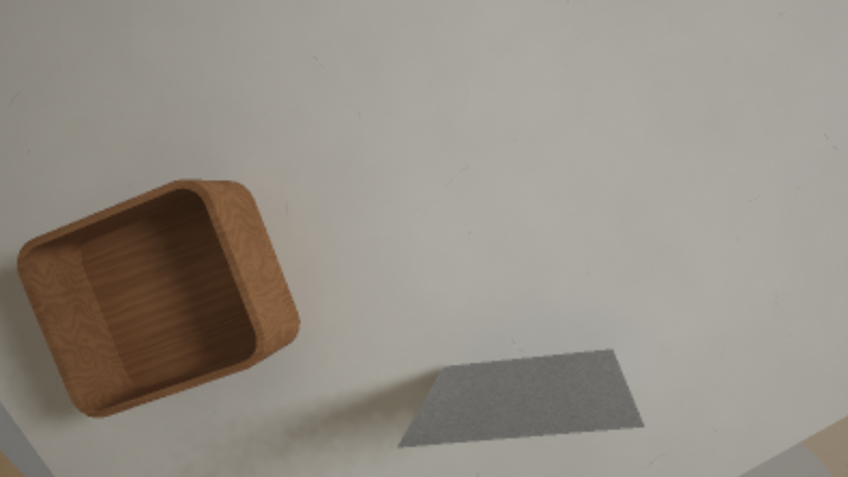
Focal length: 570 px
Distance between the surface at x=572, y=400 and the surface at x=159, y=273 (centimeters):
20.8
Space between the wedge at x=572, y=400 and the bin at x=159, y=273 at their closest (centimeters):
7.3
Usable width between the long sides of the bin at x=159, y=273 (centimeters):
7.8
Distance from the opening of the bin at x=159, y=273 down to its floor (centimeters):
3.1
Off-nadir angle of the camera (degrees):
13
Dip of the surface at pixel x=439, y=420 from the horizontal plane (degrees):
90
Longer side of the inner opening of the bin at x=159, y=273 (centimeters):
9.3
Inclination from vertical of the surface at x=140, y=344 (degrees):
90
